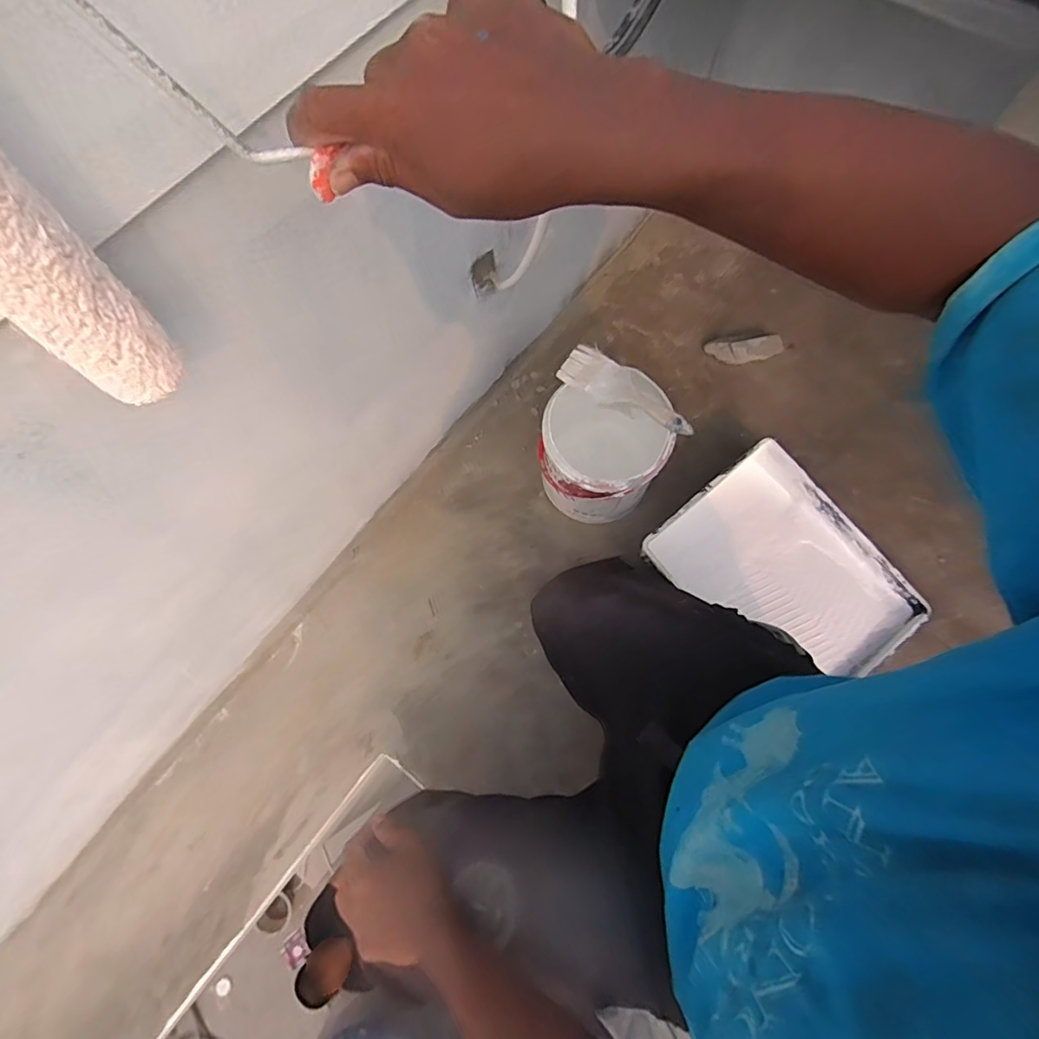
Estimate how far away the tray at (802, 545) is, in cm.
79.7
